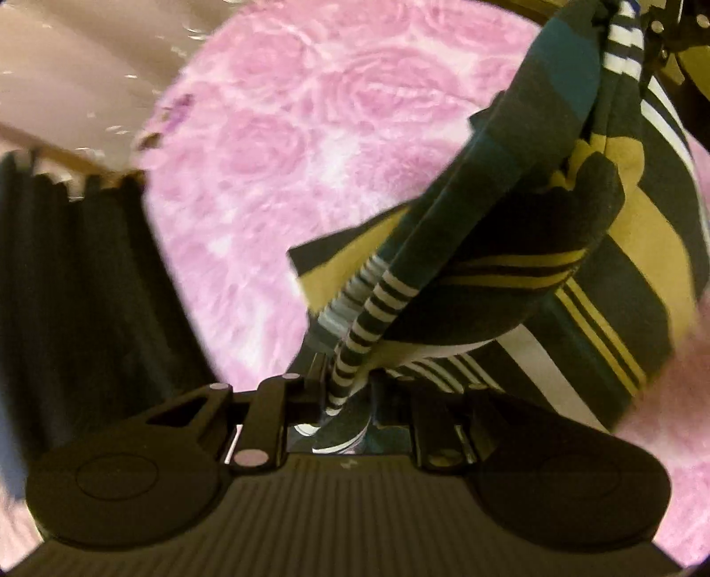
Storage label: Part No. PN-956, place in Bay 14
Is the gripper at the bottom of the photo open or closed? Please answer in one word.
Closed
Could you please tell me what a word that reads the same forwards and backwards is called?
A palindrome
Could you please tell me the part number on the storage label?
The part number is PN-956.
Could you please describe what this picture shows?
A black gripper holds a dark striped cloth with yellow and white bands above a pink rose-patterned surface, with part of another gripper at the top right.
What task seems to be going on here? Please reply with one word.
Folding
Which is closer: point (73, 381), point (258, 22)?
Point (73, 381).
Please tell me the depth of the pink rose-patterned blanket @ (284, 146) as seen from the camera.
0.303 metres.
